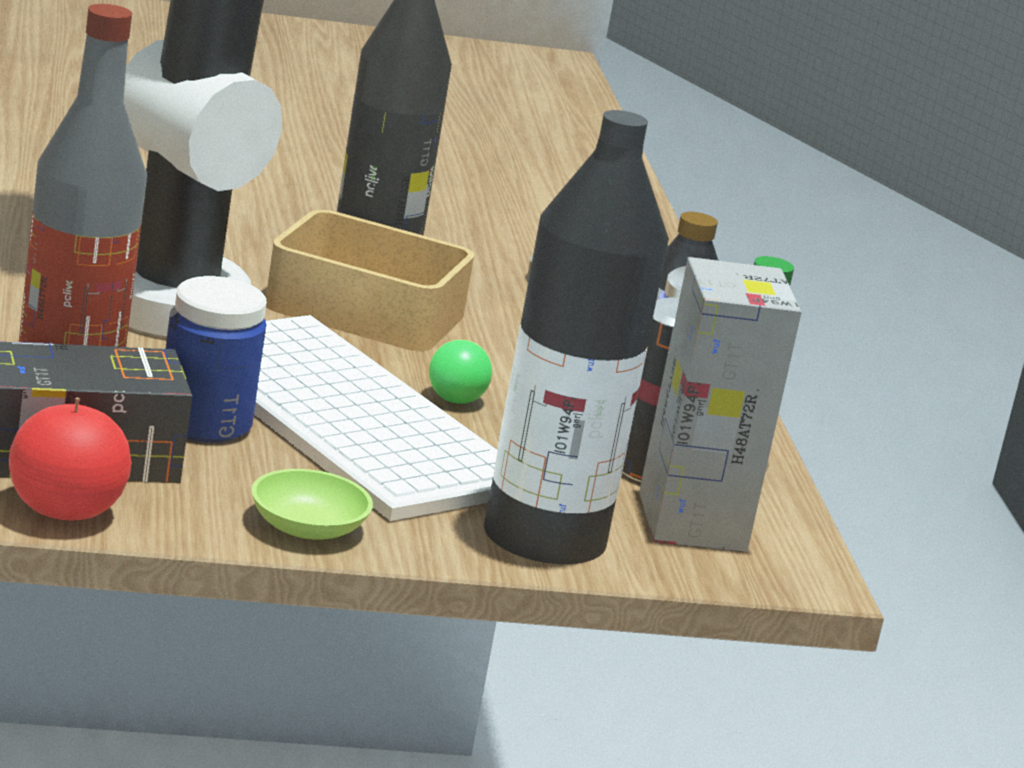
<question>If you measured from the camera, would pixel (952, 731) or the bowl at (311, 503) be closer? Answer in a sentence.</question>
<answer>Out of pixel (952, 731) and the bowl at (311, 503), closest to the camera is the bowl at (311, 503).</answer>
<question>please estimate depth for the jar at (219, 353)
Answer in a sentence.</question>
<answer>The image puts the jar at (219, 353) at a depth of 1.97 m.</answer>
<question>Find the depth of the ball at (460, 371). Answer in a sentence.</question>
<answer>The image puts the ball at (460, 371) at a depth of 2.11 m.</answer>
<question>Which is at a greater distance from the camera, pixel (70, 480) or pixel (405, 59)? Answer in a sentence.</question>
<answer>Of pixel (70, 480) and pixel (405, 59), the more distant from the viewpoint is pixel (405, 59).</answer>
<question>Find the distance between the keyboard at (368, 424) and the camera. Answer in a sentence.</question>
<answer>From the viewpoint of this photo, the keyboard at (368, 424) is 2.04 m away.</answer>
